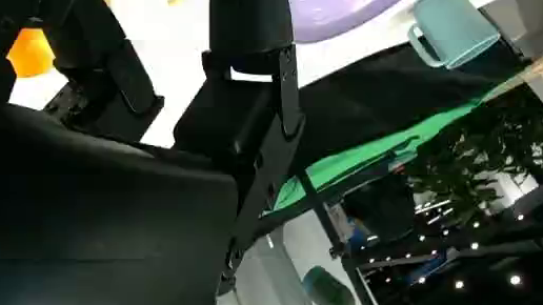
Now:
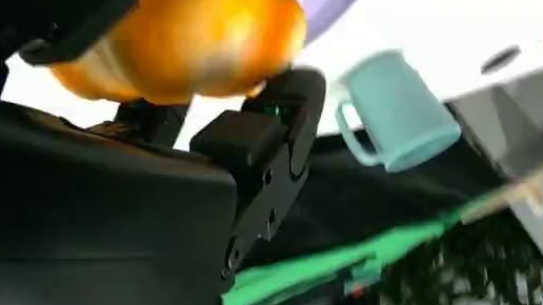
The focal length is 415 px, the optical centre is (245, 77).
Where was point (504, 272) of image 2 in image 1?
[520, 140]
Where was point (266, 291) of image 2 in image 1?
[334, 173]
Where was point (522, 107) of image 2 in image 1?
out of view
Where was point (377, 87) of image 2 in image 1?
[437, 13]
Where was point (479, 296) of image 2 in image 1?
[497, 165]
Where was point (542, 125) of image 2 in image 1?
out of view
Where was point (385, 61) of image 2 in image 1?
out of view
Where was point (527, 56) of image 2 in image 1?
out of view
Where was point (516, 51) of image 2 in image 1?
out of view
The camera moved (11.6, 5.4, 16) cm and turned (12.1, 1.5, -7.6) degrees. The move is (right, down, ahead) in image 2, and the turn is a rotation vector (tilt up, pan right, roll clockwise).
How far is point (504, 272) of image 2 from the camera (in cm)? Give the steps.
Match in image 1: (520, 140)
Lens distortion: small
Corrected for the turn = (520, 140) rotated by (-12.1, -1.5, 7.6) degrees = (505, 270)
Disparity in y = 270 - 272 = -2 px, too small to triangulate
Estimated depth: about 365.5 cm
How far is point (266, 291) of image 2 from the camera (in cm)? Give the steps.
Match in image 1: (334, 173)
Lens distortion: small
Corrected for the turn = (334, 173) rotated by (-12.1, -1.5, 7.6) degrees = (309, 282)
Disparity in x = 309 - 266 = 43 px
Pixels from centre = 309 - 245 = 64 px
Depth = (focal length * move right - pixels from centre * move ahead) / disparity = (415 * 11.6 - 64 * 16) / 43 = (4814 - 1024) / 43 = 3790 / 43 = 88.1 cm
